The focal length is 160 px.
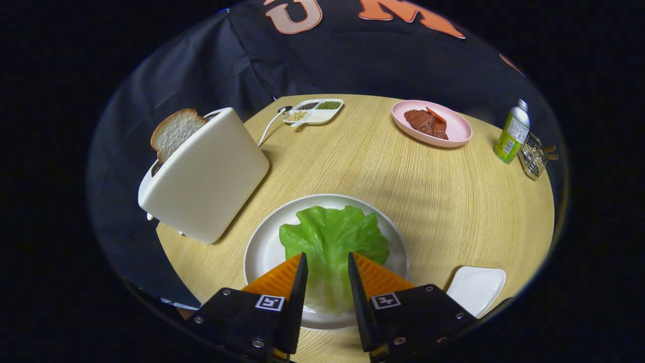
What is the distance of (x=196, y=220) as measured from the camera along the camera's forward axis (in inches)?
7.54

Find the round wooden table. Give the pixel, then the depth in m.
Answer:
[443, 201], 0.205 m

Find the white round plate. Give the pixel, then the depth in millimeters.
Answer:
(259, 247), 202 millimeters

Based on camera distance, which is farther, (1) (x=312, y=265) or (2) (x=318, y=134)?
(2) (x=318, y=134)

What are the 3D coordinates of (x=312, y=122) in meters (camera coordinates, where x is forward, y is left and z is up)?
(0.386, 0.035, 0.190)

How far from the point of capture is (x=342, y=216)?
0.200 meters

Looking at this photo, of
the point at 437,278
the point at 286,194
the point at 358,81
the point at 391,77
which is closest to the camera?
the point at 437,278

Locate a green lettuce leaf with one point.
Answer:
[332, 237]

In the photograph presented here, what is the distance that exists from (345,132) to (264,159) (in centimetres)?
19.0

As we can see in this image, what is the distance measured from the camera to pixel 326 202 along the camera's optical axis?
0.229 metres

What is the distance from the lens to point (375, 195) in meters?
0.243

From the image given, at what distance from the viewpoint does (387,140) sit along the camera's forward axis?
310 millimetres

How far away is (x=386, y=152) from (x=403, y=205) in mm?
127

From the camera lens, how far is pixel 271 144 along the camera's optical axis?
15.48 inches

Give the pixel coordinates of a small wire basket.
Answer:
(534,156)

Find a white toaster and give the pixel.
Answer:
(206, 176)

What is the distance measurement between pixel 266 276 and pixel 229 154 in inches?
8.11

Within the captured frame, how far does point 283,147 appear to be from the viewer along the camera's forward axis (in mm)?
370

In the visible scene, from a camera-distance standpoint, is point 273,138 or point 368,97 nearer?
point 273,138

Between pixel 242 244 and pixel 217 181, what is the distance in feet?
0.401

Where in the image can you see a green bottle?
[512,132]

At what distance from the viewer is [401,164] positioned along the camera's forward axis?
266mm

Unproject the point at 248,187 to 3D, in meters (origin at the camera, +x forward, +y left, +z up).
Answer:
(0.273, 0.139, 0.002)
